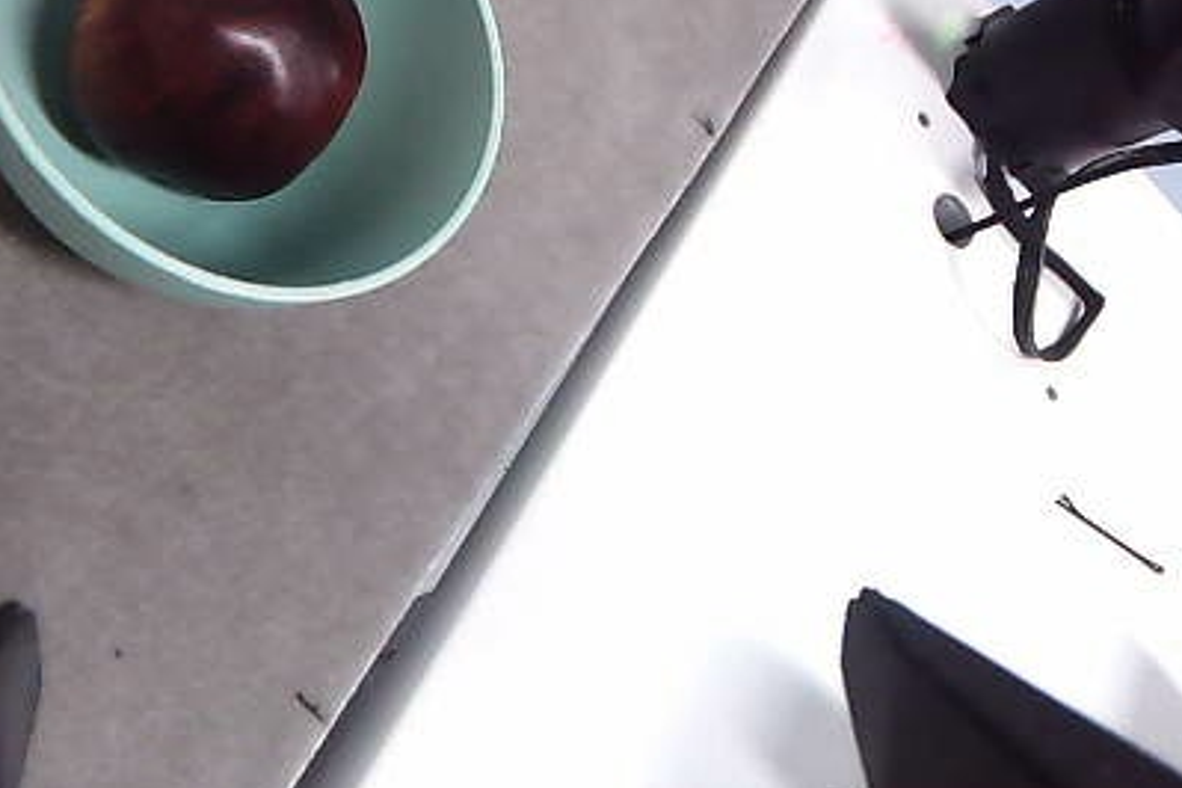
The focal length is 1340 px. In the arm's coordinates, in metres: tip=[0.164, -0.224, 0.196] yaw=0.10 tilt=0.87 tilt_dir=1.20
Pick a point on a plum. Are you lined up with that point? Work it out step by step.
Plum: pixel (220, 54)
Going straight down, the gripper lands at: (33, 761)
Error right in the image ≈ 0.008 m
Error up in the image ≈ 0.132 m
Image right, in the arm's axes = (cos(yaw), sin(yaw)) = (cos(0.10), sin(0.10)) = (0.995, 0.100)
Image up, in the arm's axes = (-sin(yaw), cos(yaw)) = (-0.100, 0.995)
Move = error right · image right + error up · image up = 0.008 · (0.995, 0.100) + 0.132 · (-0.100, 0.995) = (-0.005, 0.132) m
Goal = tip + move = (0.164, -0.224) + (-0.005, 0.132) = (0.159, -0.092) m
Length of the move = √((-0.005)² + 0.132²) = 0.132 m
Lined up (within 0.02 m)? 0.132 ≥ 0.02, so no
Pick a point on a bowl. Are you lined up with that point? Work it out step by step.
Bowl: pixel (439, 42)
Going straight down, the gripper lands at: (33, 761)
Error right in the image ≈ 0.065 m
Error up in the image ≈ 0.160 m
Image right, in the arm's axes = (cos(yaw), sin(yaw)) = (cos(0.10), sin(0.10)) = (0.995, 0.100)
Image up, in the arm's axes = (-sin(yaw), cos(yaw)) = (-0.100, 0.995)
Move = error right · image right + error up · image up = 0.065 · (0.995, 0.100) + 0.160 · (-0.100, 0.995) = (0.049, 0.166) m
Goal = tip + move = (0.164, -0.224) + (0.049, 0.166) = (0.213, -0.058) m
Length of the move = √(0.049² + 0.166²) = 0.173 m
Lined up (within 0.02 m)? 0.173 ≥ 0.02, so no
